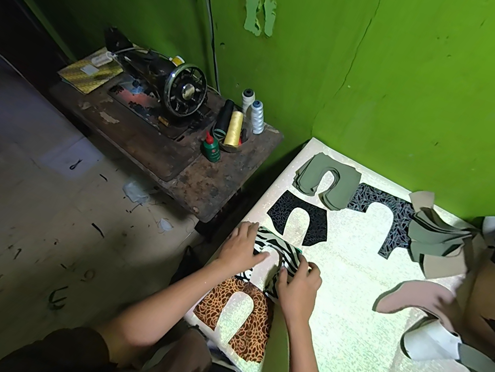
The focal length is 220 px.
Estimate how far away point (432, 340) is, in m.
0.424
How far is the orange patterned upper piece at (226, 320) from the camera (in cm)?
49.9
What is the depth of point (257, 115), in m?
0.671
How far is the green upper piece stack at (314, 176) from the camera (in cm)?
62.9
